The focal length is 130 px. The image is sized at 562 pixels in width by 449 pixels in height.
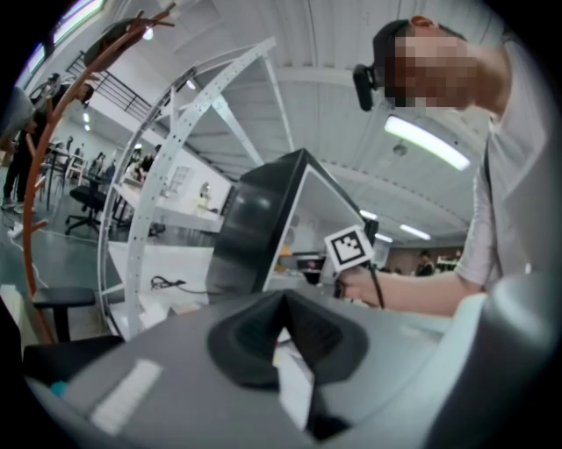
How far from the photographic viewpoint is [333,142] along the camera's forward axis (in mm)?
2012

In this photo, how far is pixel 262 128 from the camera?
3.130 ft

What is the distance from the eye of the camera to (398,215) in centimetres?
329.4

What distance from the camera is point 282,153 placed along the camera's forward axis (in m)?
1.23

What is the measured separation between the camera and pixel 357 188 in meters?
3.04

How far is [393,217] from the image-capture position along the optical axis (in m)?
3.57

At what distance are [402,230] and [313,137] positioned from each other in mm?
4456

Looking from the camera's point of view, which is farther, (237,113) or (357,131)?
(357,131)

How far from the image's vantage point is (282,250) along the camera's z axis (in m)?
0.31

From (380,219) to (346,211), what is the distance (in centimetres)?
450.5

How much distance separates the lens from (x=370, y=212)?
385.4cm

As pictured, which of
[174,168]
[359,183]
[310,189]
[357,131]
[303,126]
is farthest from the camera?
[174,168]

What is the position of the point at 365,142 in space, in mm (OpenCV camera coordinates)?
(1322, -1300, 1701)

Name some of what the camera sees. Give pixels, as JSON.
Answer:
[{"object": "white ribbed ceiling", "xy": [325, 53]}]

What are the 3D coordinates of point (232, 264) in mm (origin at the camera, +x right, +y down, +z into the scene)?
(-119, 96, 297)

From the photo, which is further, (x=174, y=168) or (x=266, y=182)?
(x=174, y=168)

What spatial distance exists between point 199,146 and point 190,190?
12.692 ft

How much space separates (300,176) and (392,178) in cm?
304.9
